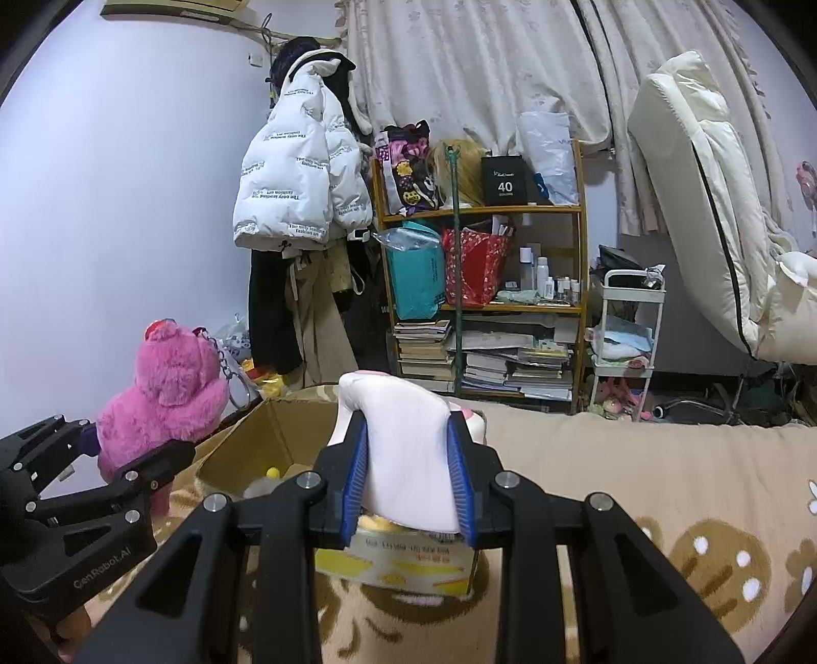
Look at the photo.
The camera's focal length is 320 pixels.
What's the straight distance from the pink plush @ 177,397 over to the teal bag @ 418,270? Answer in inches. 36.6 in
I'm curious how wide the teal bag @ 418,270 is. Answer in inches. 7.0 in
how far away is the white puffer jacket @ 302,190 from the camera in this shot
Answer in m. 0.772 m
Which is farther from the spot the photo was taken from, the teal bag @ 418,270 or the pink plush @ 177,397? The teal bag
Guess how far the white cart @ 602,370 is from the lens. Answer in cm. 79.7 cm
